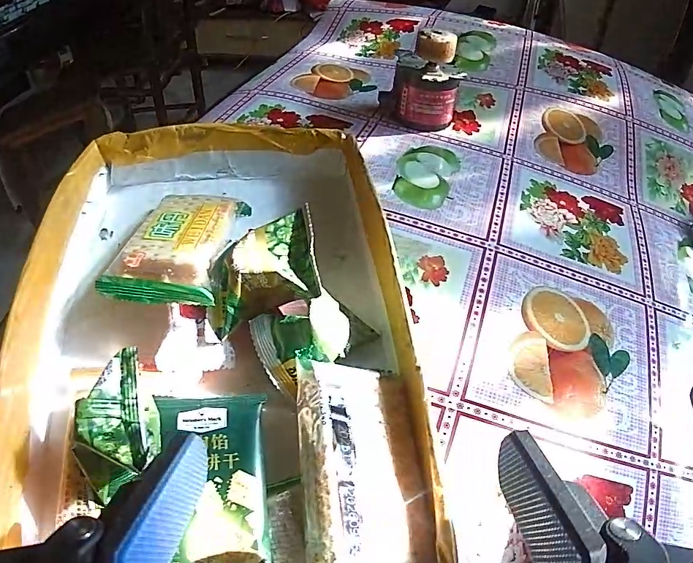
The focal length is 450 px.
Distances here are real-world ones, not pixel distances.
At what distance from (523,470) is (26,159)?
64.52 inches

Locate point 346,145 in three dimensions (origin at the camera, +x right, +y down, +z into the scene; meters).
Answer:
(0.000, -0.092, 0.295)

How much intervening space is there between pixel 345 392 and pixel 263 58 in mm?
2233

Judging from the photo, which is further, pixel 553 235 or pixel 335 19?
pixel 335 19

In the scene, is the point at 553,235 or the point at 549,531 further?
the point at 553,235

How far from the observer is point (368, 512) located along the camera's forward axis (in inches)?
5.80

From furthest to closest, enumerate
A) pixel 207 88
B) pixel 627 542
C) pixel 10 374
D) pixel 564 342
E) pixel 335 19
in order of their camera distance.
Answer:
pixel 207 88 → pixel 335 19 → pixel 564 342 → pixel 10 374 → pixel 627 542

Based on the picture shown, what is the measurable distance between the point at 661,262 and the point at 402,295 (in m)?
0.235

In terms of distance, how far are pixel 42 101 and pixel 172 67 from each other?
19.26 inches

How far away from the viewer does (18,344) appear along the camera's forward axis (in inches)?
6.77

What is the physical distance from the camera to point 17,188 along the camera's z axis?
1.218 m

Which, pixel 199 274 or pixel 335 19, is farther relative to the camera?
pixel 335 19

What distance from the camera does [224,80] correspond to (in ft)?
6.498

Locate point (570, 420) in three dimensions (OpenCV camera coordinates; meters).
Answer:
(0.119, 0.071, 0.208)

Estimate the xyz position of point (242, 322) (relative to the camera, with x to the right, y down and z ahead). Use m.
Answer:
(-0.051, 0.020, 0.218)

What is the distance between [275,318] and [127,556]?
144 mm

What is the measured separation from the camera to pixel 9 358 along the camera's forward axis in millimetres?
162

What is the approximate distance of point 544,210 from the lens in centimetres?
31.8

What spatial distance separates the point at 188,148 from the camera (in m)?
0.291

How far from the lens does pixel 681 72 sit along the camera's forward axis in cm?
143.4

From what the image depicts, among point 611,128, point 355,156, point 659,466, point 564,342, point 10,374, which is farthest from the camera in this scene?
point 611,128

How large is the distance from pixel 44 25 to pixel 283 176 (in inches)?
60.71

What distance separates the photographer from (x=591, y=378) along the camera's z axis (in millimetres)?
225
